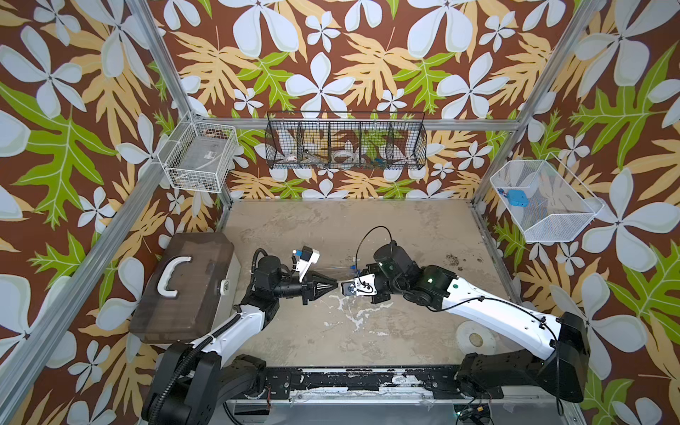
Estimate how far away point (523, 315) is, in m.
0.452
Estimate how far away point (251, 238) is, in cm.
109.6
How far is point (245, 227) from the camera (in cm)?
113.6
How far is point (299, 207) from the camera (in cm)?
120.5
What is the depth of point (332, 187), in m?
1.218
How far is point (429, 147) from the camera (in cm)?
103.3
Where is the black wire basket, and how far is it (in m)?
(299, 140), 0.988 m
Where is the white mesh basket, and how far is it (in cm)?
(549, 204), 82.3 cm
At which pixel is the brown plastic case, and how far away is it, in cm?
(190, 272), 77.8 cm
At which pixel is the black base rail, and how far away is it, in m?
(290, 383), 0.760 m
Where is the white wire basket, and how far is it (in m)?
(198, 156), 0.872 m
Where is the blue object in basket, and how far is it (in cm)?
(516, 197), 87.1 cm
